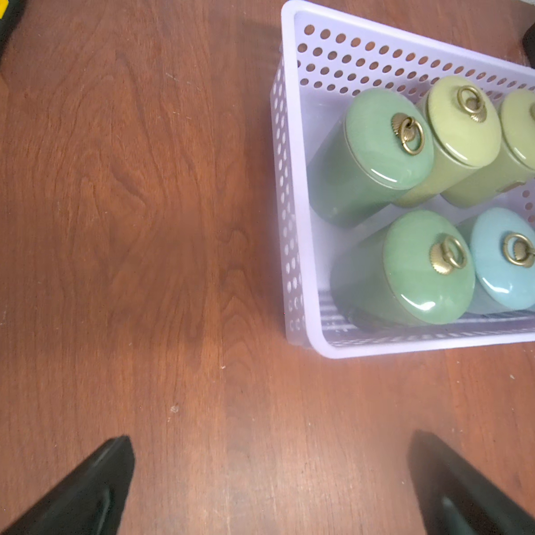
| the basket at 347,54 side-to-side offset relative to the gripper (cm; use signs: + is left) | -7 |
| the blue-green tea canister at 504,242 distance from fingertips (cm) | 24 |
| sensor-to-basket distance (cm) | 28 |
| Up/down (gripper camera) from the tool axis to the basket | up |
